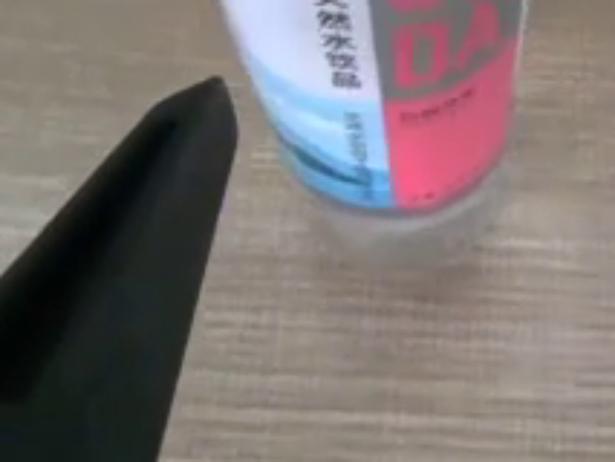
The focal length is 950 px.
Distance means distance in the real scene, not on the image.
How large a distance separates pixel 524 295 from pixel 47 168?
14.4 centimetres

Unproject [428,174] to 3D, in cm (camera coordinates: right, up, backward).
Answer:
(2.6, 1.2, -20.0)

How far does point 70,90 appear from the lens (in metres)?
0.308

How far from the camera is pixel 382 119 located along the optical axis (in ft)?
0.578

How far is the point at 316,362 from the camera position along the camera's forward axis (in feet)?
0.879

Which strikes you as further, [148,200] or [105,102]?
[105,102]

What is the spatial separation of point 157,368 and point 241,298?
174mm

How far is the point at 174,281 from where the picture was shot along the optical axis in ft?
0.350

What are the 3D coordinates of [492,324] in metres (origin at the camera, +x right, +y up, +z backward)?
(0.052, -0.027, -0.266)

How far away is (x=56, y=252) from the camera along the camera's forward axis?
0.093m

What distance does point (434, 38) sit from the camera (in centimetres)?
15.5

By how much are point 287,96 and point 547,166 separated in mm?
126

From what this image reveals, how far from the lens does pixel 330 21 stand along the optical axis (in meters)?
0.150

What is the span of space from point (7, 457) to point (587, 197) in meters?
0.225

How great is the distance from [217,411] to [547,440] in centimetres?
8.8

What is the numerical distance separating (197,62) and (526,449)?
0.505 feet

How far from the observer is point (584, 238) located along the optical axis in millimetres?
271

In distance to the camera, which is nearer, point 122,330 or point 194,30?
point 122,330

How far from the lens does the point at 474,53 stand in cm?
16.4

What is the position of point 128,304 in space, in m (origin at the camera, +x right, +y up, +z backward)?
(-0.016, -0.007, -0.095)
